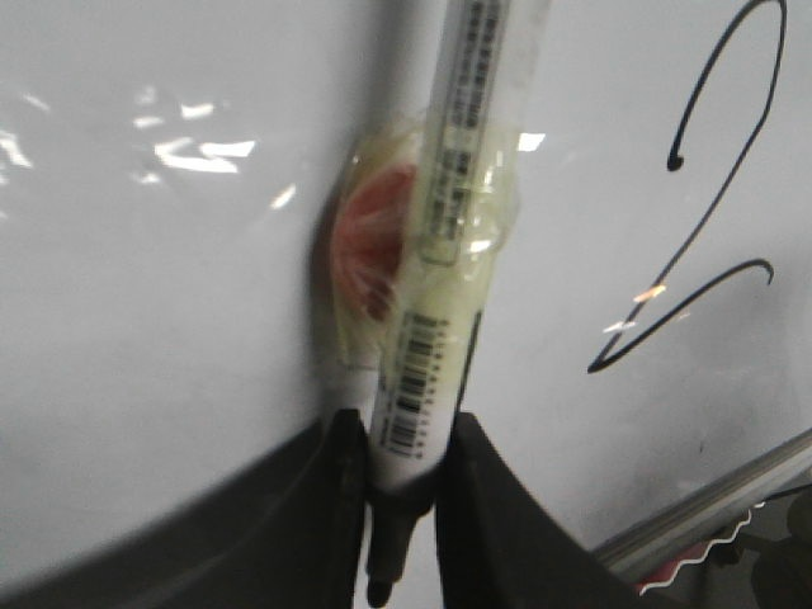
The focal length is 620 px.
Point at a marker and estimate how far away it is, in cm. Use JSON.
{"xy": [458, 222], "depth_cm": 9.6}
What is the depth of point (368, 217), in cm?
10.5
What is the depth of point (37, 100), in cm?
8.3
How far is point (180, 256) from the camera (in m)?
0.10
